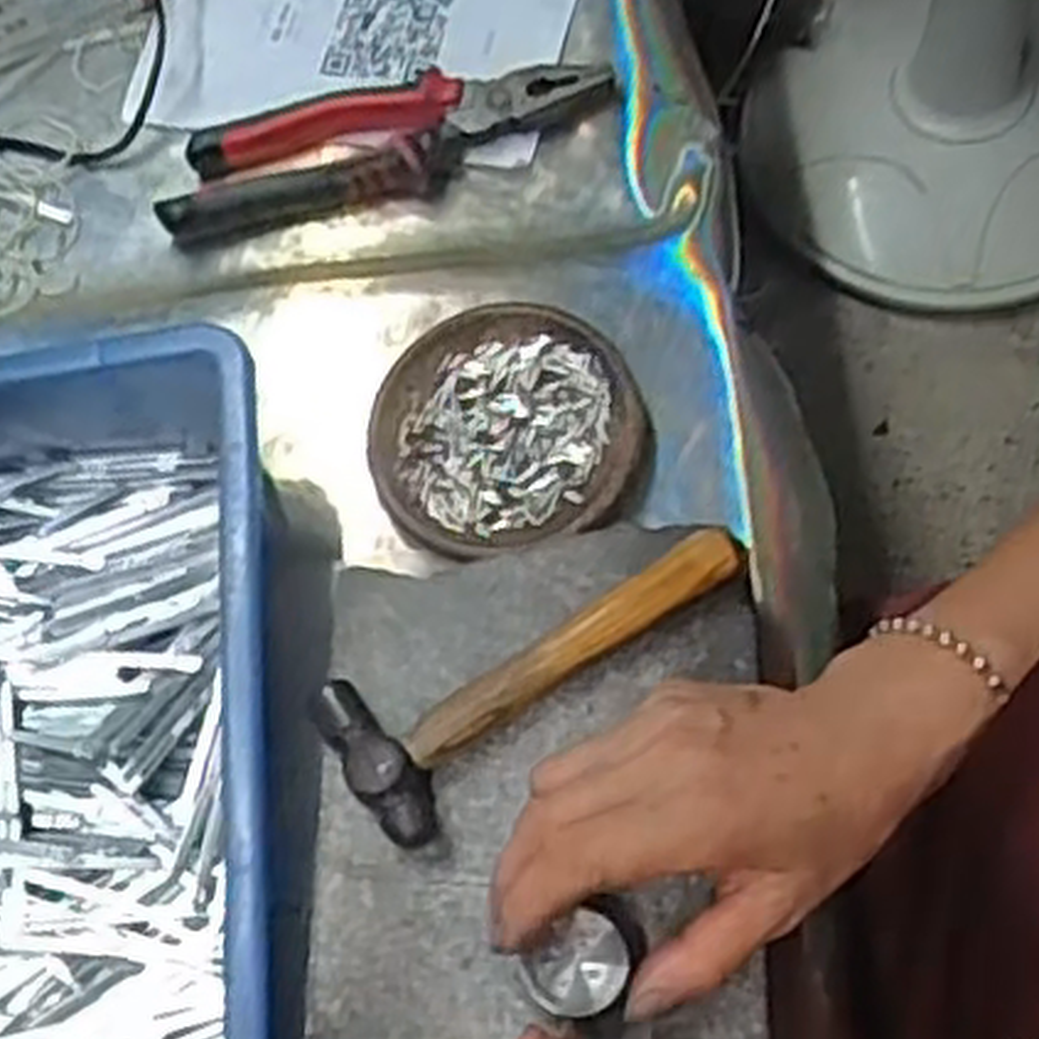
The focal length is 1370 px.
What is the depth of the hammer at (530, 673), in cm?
48.6
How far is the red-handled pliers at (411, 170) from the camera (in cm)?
64.8
